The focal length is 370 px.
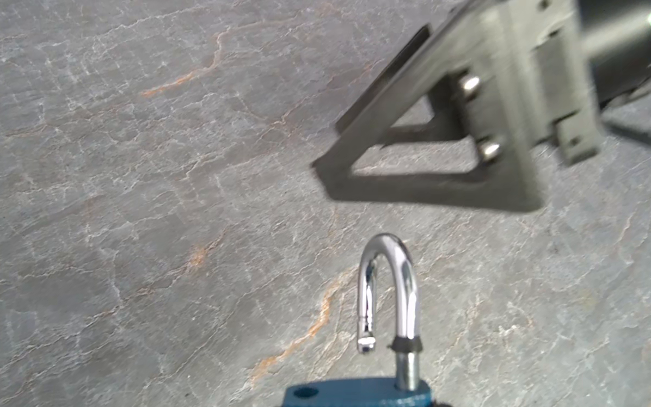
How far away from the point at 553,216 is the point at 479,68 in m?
0.335

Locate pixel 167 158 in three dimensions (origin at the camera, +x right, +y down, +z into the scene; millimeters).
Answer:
(-142, -37, 349)

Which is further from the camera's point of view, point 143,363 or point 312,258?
point 312,258

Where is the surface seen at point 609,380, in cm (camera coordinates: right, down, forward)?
(25.9, 15.1, 31.0)

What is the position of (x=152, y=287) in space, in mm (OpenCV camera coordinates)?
(-136, 63, 299)

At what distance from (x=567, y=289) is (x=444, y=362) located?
0.500 ft

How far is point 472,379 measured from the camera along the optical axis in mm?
297

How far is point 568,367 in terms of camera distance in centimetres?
31.1

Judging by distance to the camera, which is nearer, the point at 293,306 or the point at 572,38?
the point at 572,38

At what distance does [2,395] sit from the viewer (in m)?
0.258

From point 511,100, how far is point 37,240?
1.139ft

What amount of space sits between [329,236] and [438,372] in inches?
5.65

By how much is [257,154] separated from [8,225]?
0.201 m

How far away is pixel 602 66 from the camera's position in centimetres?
13.9

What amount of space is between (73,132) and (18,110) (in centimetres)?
5.0

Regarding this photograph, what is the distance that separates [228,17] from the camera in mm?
433

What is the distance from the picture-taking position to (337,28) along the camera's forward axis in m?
0.451

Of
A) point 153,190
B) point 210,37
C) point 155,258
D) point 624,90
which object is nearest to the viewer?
point 624,90

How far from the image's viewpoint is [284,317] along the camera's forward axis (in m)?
0.301

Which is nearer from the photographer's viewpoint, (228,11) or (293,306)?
(293,306)

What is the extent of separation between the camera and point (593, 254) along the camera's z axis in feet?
1.198

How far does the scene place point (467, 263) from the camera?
1.123 ft

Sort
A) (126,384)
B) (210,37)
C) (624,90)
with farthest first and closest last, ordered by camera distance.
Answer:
(210,37) > (126,384) > (624,90)
